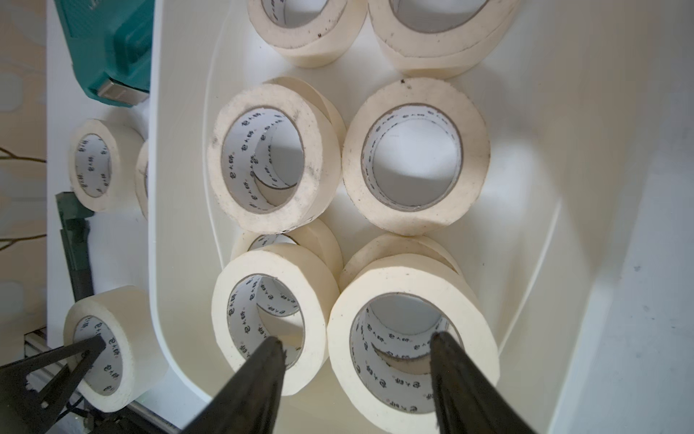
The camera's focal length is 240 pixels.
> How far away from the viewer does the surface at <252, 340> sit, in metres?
0.230
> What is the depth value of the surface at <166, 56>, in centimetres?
20.5
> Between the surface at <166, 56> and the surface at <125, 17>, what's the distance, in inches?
5.1
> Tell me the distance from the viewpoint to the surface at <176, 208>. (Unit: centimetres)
23.3
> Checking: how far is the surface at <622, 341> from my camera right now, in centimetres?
19.1
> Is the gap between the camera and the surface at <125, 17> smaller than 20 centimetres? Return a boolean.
False
